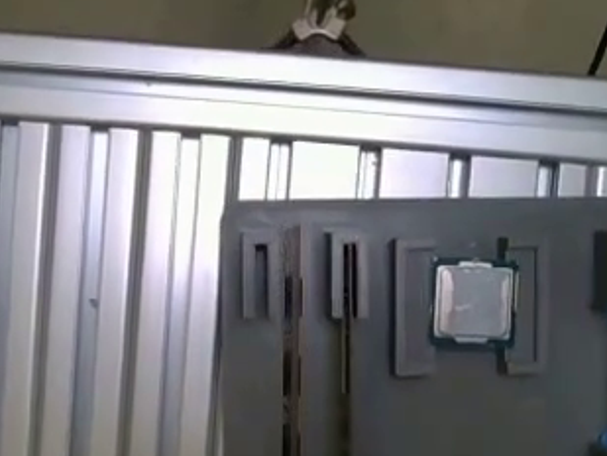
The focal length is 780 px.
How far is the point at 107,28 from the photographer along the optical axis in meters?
1.112

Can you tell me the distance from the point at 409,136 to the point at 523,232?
0.210 ft

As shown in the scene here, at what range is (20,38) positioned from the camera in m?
0.335

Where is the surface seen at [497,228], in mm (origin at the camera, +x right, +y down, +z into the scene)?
(83, 1, 343)

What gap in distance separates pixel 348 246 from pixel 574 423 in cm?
12.9

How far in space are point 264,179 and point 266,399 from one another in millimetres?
95

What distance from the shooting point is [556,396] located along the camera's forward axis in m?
0.342

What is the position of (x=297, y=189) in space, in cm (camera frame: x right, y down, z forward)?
(-0.3, -1.6, 34.3)

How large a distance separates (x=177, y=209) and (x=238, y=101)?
0.054m

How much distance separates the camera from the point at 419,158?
1.145ft

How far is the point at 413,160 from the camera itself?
349 millimetres

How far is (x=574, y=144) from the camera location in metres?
0.356

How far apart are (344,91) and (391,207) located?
55 mm

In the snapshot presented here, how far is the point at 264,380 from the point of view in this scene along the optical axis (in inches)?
13.03

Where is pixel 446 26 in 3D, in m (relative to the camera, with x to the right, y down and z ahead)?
(0.198, -0.279, 1.141)

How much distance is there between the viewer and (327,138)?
0.346 m

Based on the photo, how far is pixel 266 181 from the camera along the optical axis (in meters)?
0.343

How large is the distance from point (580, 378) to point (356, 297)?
109 mm
